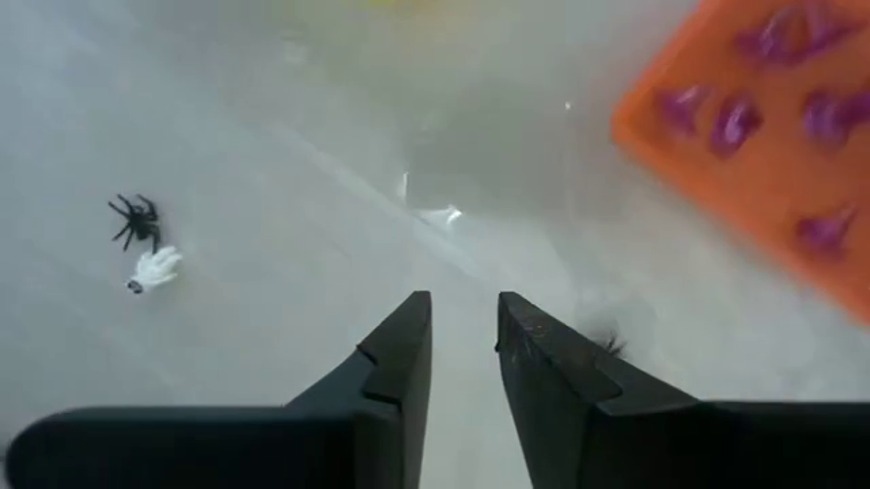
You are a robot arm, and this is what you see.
Q1. Can you tell me if the orange basket at pixel <786, 181> is right or left of the leggy black spider at pixel <143, 226> in this shot?
A1. right

Q2. As seen in this image, should the gripper go down or up to get clear of the orange basket at pixel <786, 181>?
A2. down

